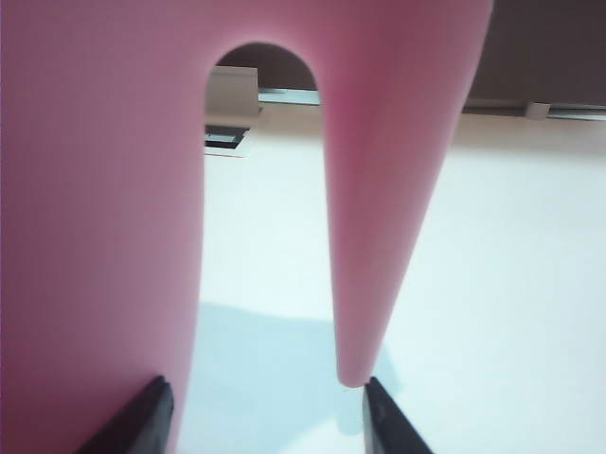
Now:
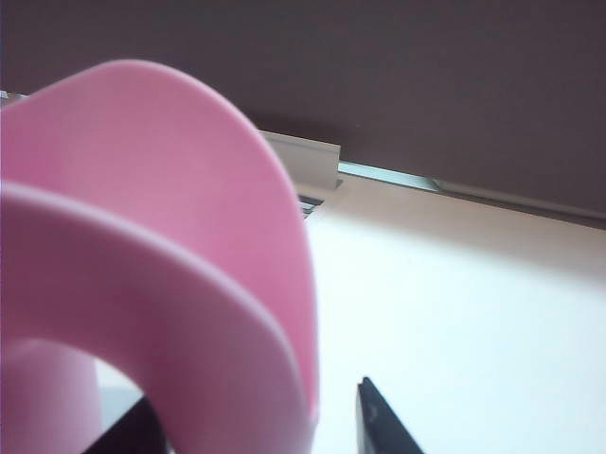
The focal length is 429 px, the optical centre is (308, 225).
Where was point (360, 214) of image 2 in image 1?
[290, 132]
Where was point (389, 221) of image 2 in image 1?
[320, 134]
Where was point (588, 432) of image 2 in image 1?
[532, 248]
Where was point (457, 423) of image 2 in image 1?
[434, 263]
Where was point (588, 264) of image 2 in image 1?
[491, 141]
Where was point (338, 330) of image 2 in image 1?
[310, 221]
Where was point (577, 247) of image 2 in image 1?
[478, 131]
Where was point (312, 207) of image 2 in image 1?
[241, 134]
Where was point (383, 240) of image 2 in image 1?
[321, 149]
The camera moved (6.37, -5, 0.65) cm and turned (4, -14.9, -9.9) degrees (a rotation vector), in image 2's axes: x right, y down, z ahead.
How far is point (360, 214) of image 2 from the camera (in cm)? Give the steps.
Match in image 1: (290, 132)
Lens distortion: small
Without the rotation = (290, 132) rotated by (-4, 14.9, 9.9) degrees = (416, 169)
Disparity in x = 416 - 360 = 56 px
Pixels from centre = 416 - 308 = 108 px
Depth = (focal length * move right - pixels from centre * move ahead) / disparity = (429 * 6.37 - 108 * 0.65) / 56 = (2732.73 - 70.2) / 56 = 2662.53 / 56 = 47.5 cm
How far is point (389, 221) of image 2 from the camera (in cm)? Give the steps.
Match in image 1: (320, 134)
Lens distortion: small
Without the rotation = (320, 134) rotated by (-4, 14.9, 9.9) degrees = (447, 175)
Disparity in x = 447 - 389 = 58 px
Pixels from centre = 447 - 308 = 139 px
Depth = (focal length * move right - pixels from centre * move ahead) / disparity = (429 * 6.37 - 139 * 0.65) / 58 = (2732.73 - 90.35) / 58 = 2642.38 / 58 = 45.6 cm
